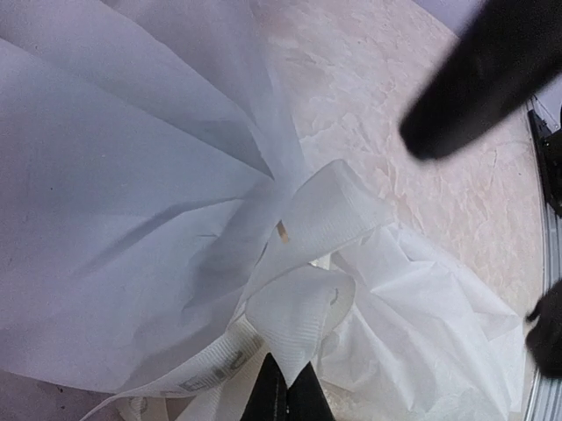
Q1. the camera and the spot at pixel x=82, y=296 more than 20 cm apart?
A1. No.

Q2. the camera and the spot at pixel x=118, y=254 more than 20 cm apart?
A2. No.

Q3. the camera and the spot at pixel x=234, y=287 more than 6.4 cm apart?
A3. Yes.

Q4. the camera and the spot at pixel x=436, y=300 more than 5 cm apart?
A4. Yes.

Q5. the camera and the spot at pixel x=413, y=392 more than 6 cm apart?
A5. Yes.

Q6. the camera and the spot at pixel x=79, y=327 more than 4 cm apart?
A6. Yes.

